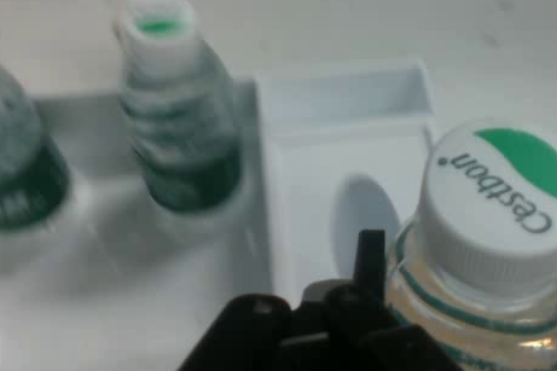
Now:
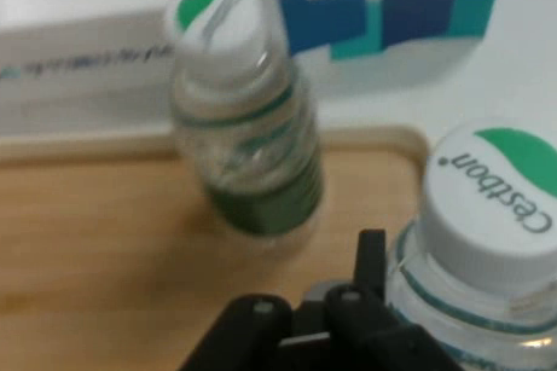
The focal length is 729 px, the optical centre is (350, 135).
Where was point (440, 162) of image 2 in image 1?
moved
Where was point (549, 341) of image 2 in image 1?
moved
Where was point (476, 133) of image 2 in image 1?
moved
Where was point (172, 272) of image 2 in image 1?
out of view
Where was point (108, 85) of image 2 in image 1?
out of view
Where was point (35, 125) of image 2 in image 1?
out of view
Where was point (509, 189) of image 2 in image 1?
moved
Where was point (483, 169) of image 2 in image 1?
moved
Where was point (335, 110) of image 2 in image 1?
out of view
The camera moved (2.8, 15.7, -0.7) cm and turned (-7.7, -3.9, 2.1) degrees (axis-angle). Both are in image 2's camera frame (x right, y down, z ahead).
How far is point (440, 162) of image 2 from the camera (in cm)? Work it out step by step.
Same point in image 1: it moved, so can't triangulate
Depth by eye ≈ 14.9 cm
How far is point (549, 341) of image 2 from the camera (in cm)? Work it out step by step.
Same point in image 1: it moved, so can't triangulate
Depth by eye ≈ 15.0 cm
